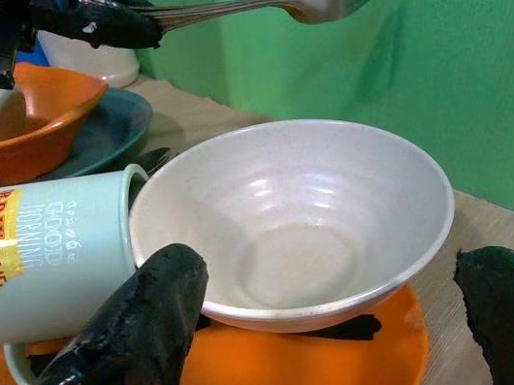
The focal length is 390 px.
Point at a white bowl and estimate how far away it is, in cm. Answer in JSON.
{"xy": [289, 228], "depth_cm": 23.5}
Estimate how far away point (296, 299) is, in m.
0.201
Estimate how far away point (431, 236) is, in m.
0.168
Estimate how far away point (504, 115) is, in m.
0.251
